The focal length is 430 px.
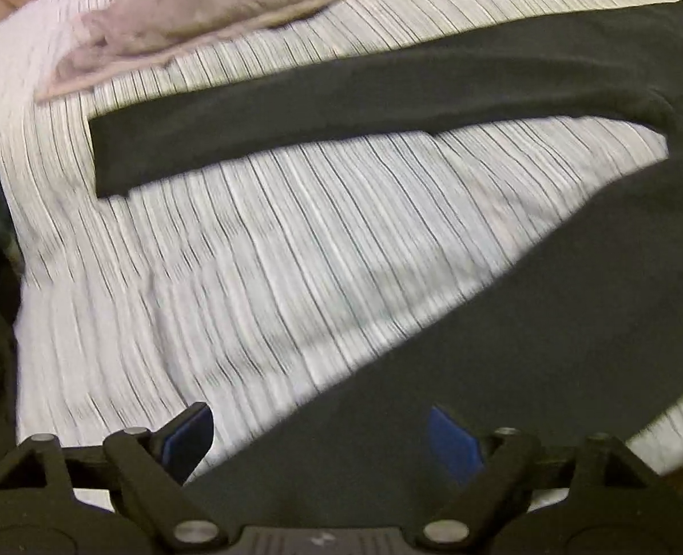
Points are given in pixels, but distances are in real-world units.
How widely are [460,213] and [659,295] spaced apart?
18.7 cm

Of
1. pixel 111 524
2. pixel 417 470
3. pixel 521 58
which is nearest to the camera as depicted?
pixel 111 524

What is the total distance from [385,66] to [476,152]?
14.5cm

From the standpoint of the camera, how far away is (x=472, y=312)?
1.018 feet

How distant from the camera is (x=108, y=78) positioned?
443 mm

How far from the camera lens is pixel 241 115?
427 millimetres

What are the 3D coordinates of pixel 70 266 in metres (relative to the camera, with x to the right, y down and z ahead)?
(-0.305, -0.019, 0.413)

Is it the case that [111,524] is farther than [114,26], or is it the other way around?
[114,26]

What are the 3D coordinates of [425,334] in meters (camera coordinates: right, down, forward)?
(0.062, 0.042, 0.311)

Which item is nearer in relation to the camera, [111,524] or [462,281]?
[111,524]

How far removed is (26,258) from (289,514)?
43.4 centimetres

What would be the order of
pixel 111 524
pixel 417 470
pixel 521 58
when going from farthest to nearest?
pixel 521 58
pixel 417 470
pixel 111 524

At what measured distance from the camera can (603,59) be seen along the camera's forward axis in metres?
0.39

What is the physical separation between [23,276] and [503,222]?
0.54 meters

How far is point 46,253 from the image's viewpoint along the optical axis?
419mm

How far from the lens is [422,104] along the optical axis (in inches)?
15.50

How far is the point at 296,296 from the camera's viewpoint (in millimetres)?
346

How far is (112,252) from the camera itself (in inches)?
16.06

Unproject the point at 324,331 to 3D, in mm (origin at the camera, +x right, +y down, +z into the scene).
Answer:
(-14, 42, 333)

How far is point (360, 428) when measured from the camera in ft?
0.97

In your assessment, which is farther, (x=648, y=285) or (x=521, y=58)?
(x=521, y=58)

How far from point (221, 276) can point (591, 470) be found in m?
0.34

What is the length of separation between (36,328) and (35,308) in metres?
0.03
